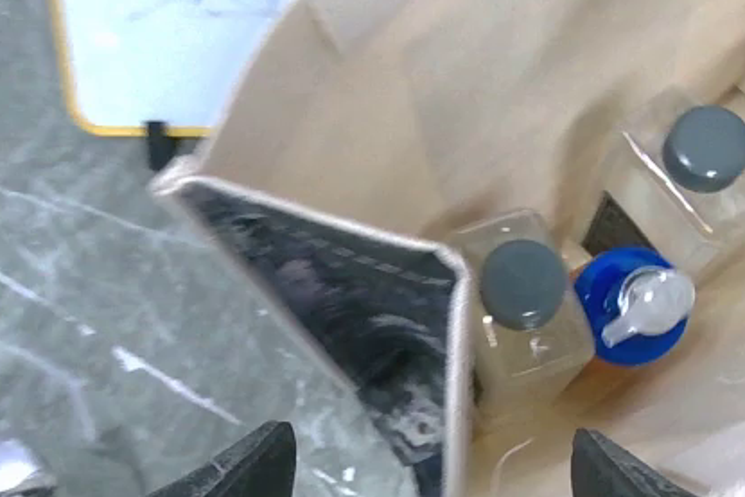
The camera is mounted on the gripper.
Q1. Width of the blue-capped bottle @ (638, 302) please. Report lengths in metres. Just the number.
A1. 0.046

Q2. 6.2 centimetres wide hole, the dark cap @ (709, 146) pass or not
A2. yep

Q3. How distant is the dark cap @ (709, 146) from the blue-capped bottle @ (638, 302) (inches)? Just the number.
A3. 2.9

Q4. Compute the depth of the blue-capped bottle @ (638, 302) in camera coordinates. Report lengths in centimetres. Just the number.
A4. 29.1

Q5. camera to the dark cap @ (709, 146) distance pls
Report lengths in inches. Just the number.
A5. 11.7

